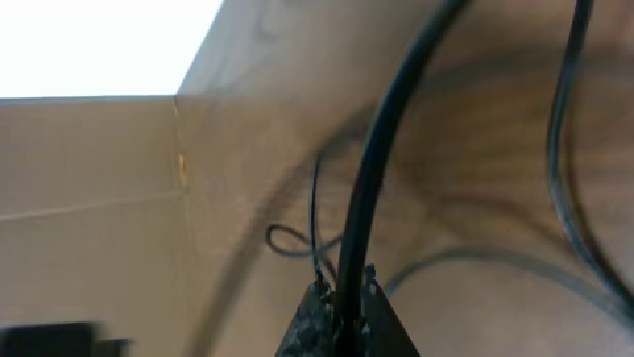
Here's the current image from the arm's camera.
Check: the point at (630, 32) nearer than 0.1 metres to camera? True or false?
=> false
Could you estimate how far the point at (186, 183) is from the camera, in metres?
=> Estimated at 0.935 metres.
